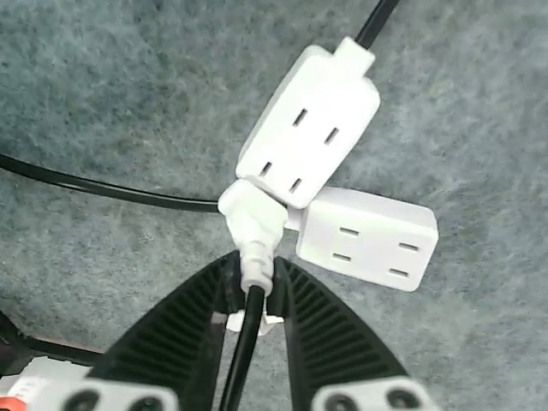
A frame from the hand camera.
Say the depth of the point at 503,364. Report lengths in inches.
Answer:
Seen from the camera, the point at 503,364 lies at a depth of 7.9 in.
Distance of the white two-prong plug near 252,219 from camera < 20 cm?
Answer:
Yep.
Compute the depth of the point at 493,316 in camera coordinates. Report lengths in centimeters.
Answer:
From where the picture was taken, the point at 493,316 is about 18.4 cm away.
